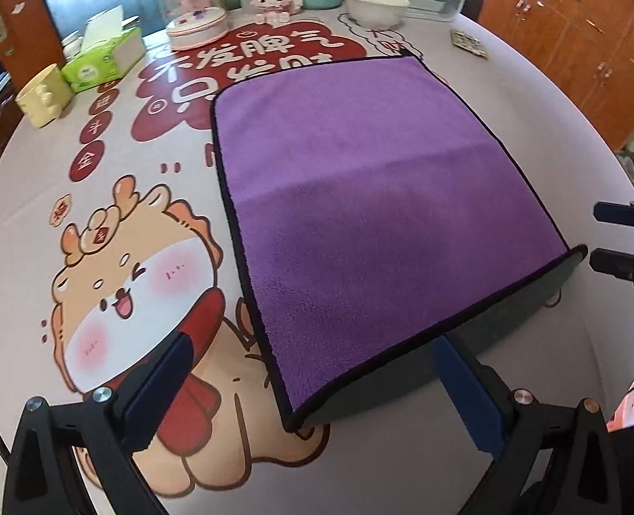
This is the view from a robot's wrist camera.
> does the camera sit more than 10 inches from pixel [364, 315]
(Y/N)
N
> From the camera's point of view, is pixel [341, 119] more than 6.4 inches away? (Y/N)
Y
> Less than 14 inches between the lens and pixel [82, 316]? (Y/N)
Y
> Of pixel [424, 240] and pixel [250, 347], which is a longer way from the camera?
Pixel [424, 240] is deeper.
